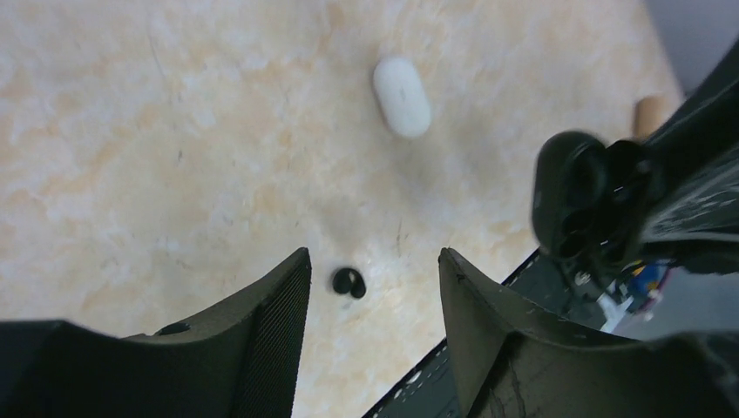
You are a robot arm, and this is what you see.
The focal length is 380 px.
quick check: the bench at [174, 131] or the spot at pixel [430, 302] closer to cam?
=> the bench at [174, 131]
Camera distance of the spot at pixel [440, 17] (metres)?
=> approximately 0.347 m
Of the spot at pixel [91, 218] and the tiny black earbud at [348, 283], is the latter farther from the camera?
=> yes
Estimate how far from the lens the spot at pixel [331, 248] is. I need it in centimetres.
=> approximately 28.6 cm
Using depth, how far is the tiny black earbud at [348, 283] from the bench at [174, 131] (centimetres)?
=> approximately 15.8 cm
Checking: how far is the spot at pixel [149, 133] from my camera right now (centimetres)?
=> approximately 24.0 cm
